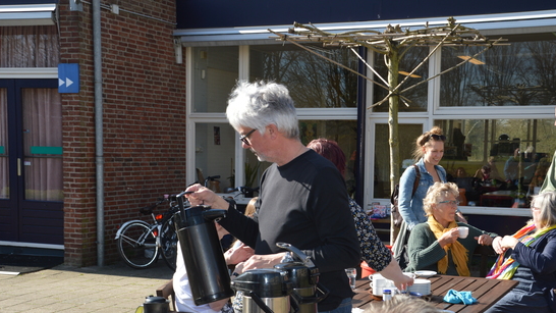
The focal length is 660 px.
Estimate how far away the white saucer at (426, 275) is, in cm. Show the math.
Edges: (414, 274), (437, 274)
Actual size ~ 16.4 cm
Apparent size = 437 - 414 = 23 px
Distance from the camera = focal length * actual size / apparent size = 660 * 16.4 / 23 = 470.6 cm
